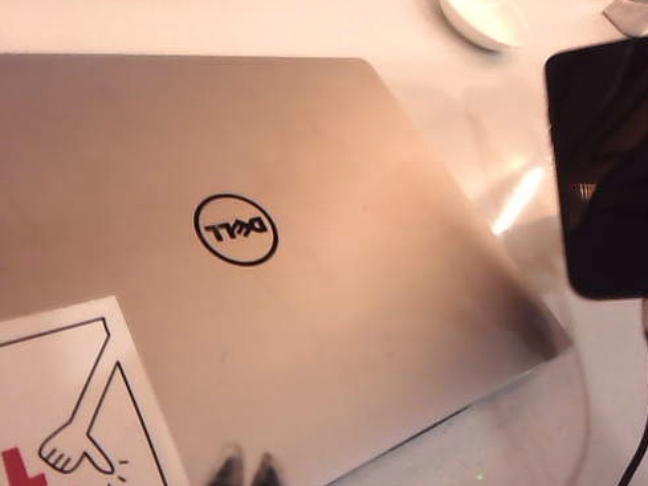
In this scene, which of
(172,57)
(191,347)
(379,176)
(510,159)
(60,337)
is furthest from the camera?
(510,159)

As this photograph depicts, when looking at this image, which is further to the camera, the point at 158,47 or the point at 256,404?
the point at 158,47

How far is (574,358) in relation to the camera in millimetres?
362

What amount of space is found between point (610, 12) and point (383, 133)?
0.57 m

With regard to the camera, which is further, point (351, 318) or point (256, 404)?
point (351, 318)

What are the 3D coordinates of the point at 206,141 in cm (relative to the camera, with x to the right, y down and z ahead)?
(-5.8, -5.0, 29.5)

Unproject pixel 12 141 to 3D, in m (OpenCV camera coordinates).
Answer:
(-0.128, -0.042, 0.244)

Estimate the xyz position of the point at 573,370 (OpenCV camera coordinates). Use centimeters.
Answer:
(14.4, 7.4, 35.4)

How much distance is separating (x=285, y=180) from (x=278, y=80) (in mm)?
79

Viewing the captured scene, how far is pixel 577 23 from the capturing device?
71.7 centimetres

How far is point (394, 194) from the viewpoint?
1.111ft

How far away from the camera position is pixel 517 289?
33.9 centimetres

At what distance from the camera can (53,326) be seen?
8.22 inches

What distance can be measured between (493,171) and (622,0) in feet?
1.58

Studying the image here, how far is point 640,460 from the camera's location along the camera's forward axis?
33.4 cm

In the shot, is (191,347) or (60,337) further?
(191,347)

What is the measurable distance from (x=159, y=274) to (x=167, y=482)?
3.13 inches

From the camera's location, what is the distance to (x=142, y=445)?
200 mm

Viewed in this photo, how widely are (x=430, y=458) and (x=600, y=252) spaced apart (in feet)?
0.48

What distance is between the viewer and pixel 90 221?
23.9 centimetres

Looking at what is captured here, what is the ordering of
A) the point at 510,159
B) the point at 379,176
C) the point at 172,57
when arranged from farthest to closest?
the point at 510,159
the point at 379,176
the point at 172,57

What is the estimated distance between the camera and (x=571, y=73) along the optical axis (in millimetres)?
348

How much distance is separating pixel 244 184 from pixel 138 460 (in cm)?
13.8
